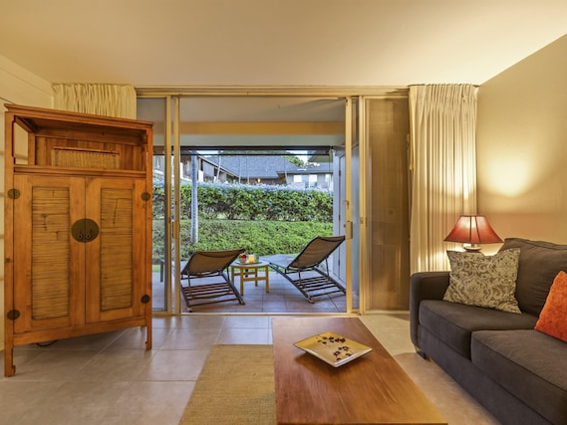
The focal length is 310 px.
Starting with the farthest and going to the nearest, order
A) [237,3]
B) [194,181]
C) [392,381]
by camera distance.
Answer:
[194,181] > [237,3] > [392,381]

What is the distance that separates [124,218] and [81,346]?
115 centimetres

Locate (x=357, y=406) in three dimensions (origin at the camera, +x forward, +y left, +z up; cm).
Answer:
(109, -26, -69)

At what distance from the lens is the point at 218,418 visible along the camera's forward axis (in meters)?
1.62

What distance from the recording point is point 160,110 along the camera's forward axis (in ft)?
10.7

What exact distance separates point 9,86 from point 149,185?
151 cm

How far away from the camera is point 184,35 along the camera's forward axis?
2.26 metres

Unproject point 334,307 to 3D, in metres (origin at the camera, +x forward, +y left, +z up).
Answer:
(3.52, -0.58, -1.09)

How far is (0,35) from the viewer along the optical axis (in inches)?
87.2

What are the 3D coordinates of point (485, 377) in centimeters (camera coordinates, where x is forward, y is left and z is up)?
(163, -107, -87)

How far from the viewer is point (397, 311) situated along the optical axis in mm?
3314

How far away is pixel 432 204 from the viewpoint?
3.17 m

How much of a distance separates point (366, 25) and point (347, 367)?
86.1 inches

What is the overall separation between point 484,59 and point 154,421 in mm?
3548

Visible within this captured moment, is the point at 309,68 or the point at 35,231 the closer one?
the point at 35,231

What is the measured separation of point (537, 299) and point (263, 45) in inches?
103

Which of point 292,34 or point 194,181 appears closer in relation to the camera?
point 292,34

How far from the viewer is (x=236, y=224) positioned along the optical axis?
738 centimetres

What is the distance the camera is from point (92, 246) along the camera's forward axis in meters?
2.25

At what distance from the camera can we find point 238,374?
2.05 metres

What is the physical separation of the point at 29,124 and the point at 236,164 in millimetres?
5951

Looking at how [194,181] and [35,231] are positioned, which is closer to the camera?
[35,231]

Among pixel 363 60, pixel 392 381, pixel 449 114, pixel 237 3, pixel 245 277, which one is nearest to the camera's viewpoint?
pixel 392 381
